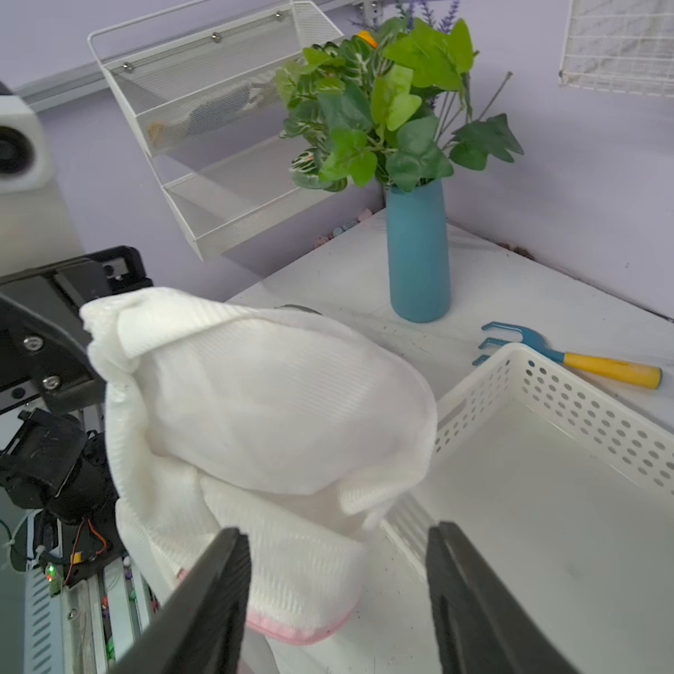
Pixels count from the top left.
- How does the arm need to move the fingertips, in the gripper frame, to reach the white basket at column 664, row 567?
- Right: 30.0 cm, down: 24.8 cm, forward: 15.8 cm
